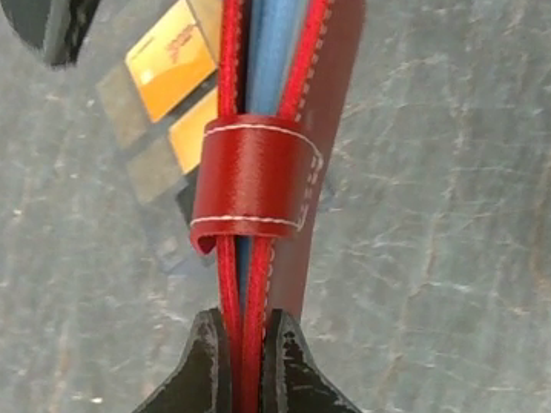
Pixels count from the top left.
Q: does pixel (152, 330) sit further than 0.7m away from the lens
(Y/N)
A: N
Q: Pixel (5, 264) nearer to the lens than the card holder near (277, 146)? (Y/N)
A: N
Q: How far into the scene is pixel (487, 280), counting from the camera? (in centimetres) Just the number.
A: 34.2
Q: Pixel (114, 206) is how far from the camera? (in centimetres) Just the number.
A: 50.7
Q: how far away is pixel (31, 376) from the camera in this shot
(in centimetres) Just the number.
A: 54.2
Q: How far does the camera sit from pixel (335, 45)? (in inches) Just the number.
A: 5.2
